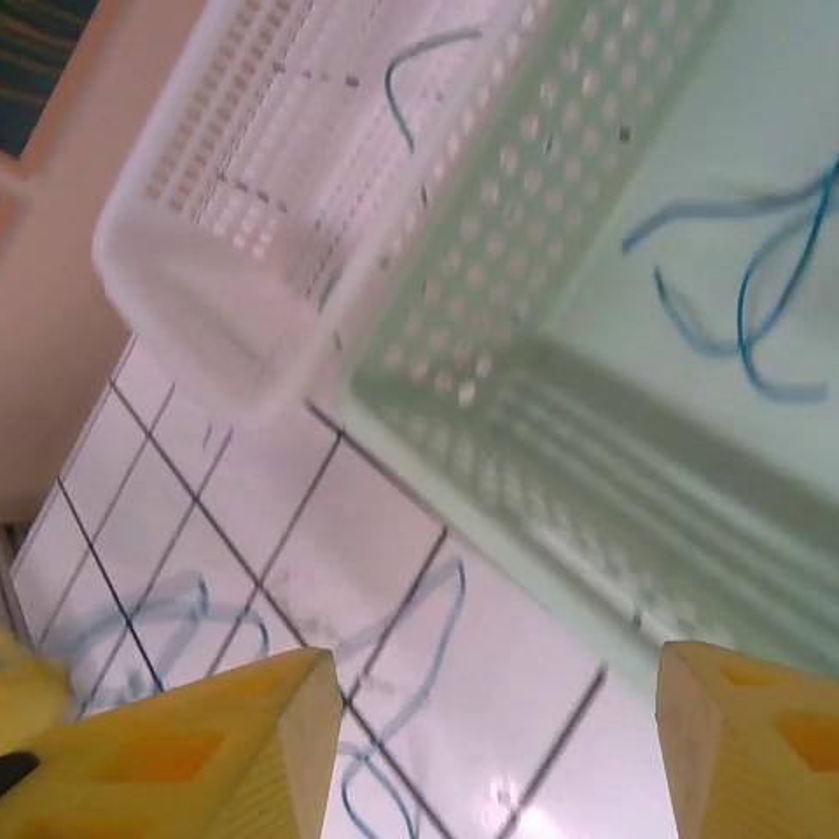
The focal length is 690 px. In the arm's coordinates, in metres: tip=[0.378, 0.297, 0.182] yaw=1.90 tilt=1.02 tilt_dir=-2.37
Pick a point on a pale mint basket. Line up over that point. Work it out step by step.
Pale mint basket: at (640, 523)
Spot straight below the gripper: (799, 704)
Error right in the picture ≈ -0.045 m
Error up in the picture ≈ 0.066 m
Picture right, in the arm's axes = (cos(yaw), sin(yaw)) = (cos(1.90), sin(1.90)) = (-0.323, 0.946)
Picture up, in the arm's axes = (-sin(yaw), cos(yaw)) = (-0.946, -0.323)
Move = error right × picture right + error up × picture up = -0.045 × (-0.323, 0.946) + 0.066 × (-0.946, -0.323) = (-0.048, -0.064) m
Target = tip + move = (0.378, 0.297) + (-0.048, -0.064) = (0.330, 0.233) m
Length of the move = √((-0.048)² + (-0.064)²) = 0.080 m
Lined up already (within 0.02 m)? 0.080 ≥ 0.02, so no
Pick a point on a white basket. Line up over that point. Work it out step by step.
White basket: at (270, 152)
Spot straight below the gripper: (799, 704)
Error right in the picture ≈ -0.248 m
Error up in the picture ≈ 0.335 m
Picture right, in the arm's axes = (cos(yaw), sin(yaw)) = (cos(1.90), sin(1.90)) = (-0.323, 0.946)
Picture up, in the arm's axes = (-sin(yaw), cos(yaw)) = (-0.946, -0.323)
Move = error right × picture right + error up × picture up = -0.248 × (-0.323, 0.946) + 0.335 × (-0.946, -0.323) = (-0.237, -0.343) m
Target = tip + move = (0.378, 0.297) + (-0.237, -0.343) = (0.141, -0.046) m
Length of the move = √((-0.237)² + (-0.343)²) = 0.417 m
Lined up already (within 0.02 m)? 0.417 ≥ 0.02, so no
